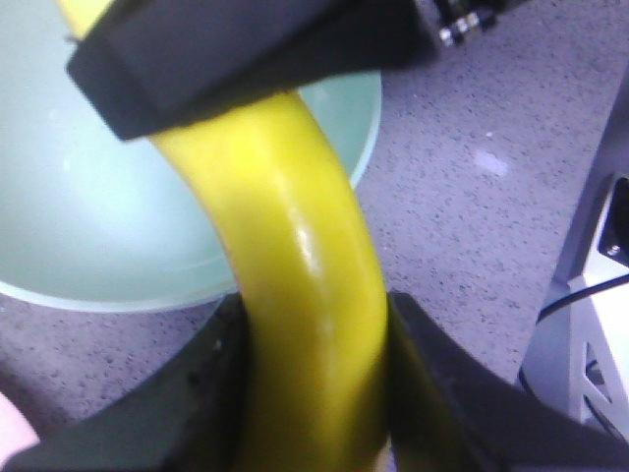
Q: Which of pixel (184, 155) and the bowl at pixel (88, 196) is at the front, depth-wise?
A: Pixel (184, 155).
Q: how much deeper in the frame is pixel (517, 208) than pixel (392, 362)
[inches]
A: 8.2 inches.
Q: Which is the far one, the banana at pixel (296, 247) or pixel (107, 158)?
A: Pixel (107, 158).
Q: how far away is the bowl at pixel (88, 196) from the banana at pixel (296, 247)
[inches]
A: 7.8 inches.
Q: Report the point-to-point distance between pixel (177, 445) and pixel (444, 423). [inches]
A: 1.3 inches.
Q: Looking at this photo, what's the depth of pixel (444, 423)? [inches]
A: 2.5 inches.
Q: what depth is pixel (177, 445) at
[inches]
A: 2.2 inches.
